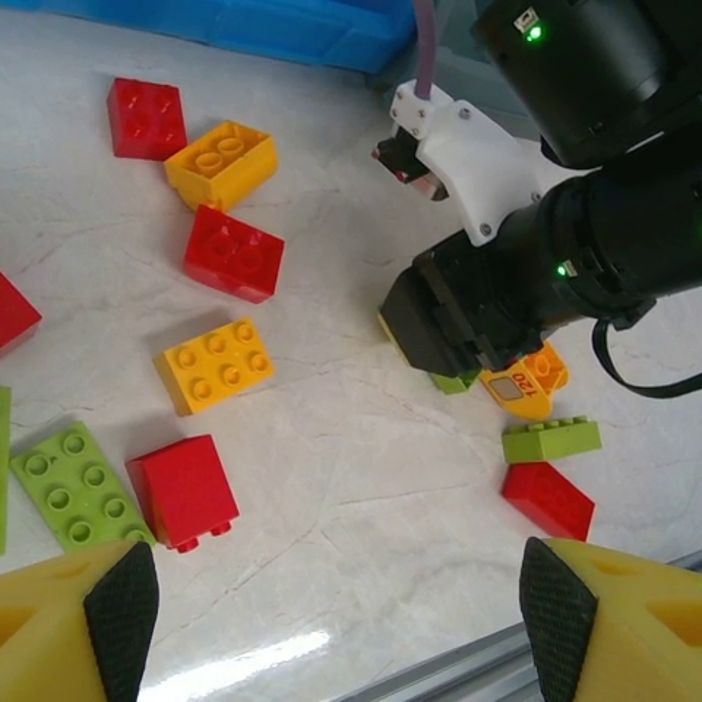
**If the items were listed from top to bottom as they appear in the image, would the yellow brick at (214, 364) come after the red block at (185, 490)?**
no

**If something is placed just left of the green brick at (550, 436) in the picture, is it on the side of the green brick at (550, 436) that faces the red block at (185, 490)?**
yes

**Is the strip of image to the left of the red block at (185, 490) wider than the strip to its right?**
no

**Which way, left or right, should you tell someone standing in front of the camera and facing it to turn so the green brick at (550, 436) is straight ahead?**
left

